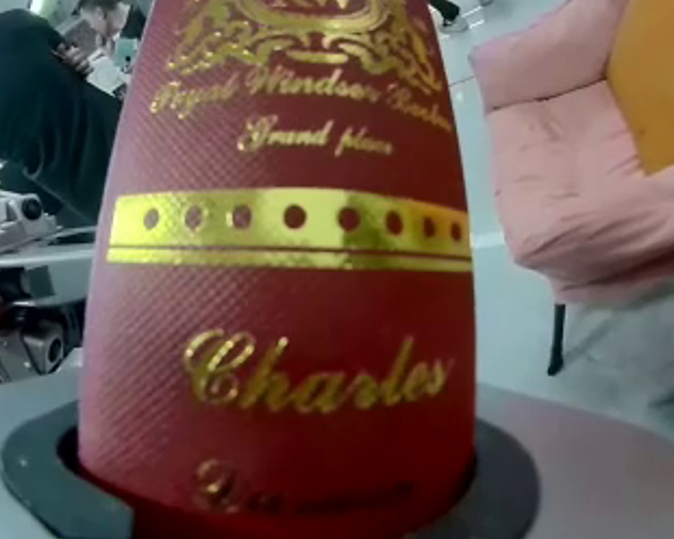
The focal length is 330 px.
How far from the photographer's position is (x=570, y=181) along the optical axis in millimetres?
627

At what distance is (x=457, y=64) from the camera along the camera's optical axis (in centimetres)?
169.3

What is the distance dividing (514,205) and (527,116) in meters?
0.244

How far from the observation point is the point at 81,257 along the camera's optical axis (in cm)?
14.8

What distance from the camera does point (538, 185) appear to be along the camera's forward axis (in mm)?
660

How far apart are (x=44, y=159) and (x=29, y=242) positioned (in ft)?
2.566

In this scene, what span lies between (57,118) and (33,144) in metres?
0.101

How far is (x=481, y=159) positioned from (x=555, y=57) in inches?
29.35

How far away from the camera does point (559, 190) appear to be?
2.076 ft

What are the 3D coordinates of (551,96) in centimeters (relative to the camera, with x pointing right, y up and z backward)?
(53.7, 38.4, -67.8)

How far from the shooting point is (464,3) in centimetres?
188.9

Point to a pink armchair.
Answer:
[601,187]

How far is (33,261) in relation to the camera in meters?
0.137

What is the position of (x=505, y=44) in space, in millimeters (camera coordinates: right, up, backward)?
(431, 509, -650)

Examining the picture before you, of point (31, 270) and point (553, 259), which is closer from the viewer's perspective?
point (31, 270)

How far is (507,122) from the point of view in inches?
29.22
